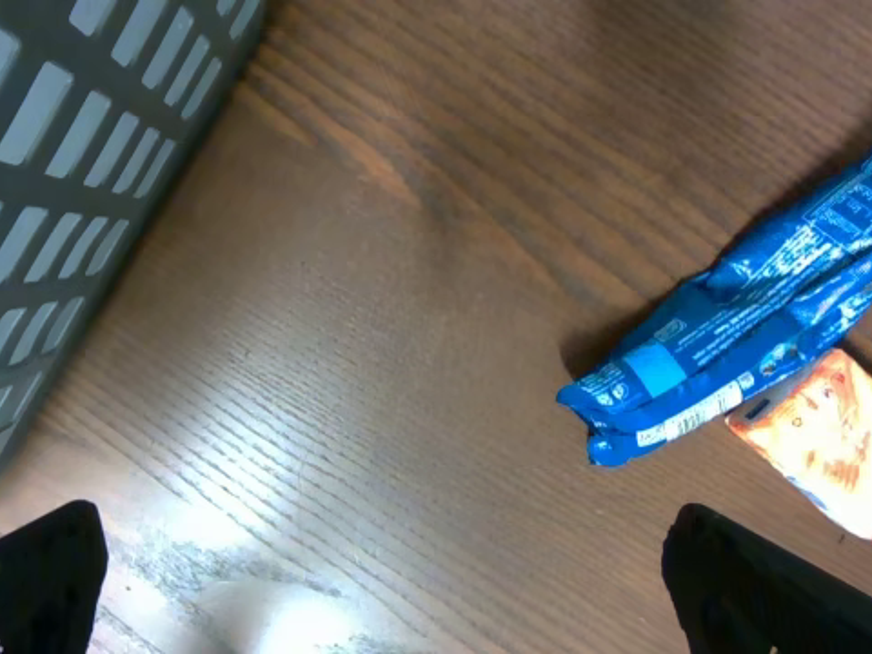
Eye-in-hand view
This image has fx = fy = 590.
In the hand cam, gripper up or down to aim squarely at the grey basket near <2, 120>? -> up
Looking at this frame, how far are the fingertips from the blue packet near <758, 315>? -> 23.4cm
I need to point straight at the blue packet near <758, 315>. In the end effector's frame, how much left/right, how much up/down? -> 16.5cm right, 3.5cm down
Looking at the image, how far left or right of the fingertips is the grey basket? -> 8.5cm left
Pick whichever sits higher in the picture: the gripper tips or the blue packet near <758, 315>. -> the blue packet near <758, 315>
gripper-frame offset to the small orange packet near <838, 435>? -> 19.8cm right, 8.0cm down, 13.5cm forward
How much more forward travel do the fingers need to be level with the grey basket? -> 6.9cm
